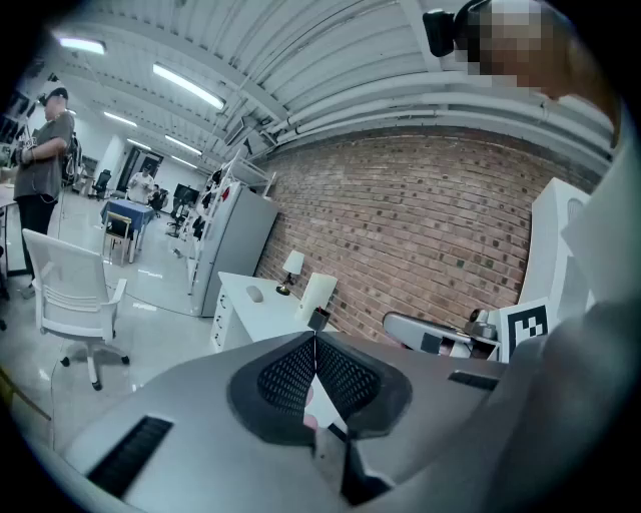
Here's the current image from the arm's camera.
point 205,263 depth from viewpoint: 1427mm
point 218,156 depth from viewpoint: 3577mm
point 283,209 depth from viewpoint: 1789mm
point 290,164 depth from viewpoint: 1980mm
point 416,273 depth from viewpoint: 814mm
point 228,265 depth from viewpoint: 1497mm
